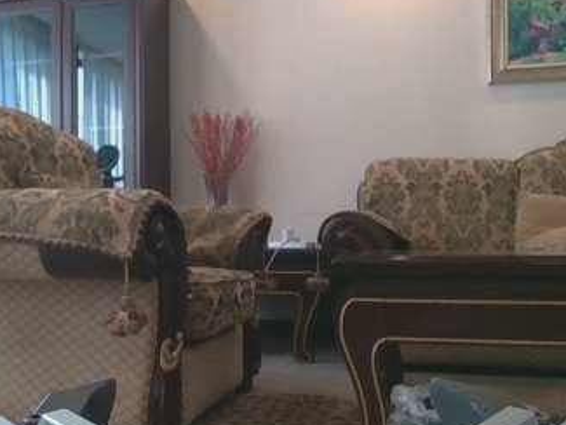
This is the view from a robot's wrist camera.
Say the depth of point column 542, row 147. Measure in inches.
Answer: 143.9 inches, roughly.
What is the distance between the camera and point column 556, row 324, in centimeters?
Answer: Estimated at 158.4 centimeters.
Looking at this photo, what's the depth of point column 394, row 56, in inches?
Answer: Close to 151.1 inches.
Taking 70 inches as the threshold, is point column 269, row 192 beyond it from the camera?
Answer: Yes
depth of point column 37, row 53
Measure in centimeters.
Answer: Close to 386.0 centimeters.
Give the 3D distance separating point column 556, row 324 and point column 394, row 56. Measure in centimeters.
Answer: roughly 251.0 centimeters
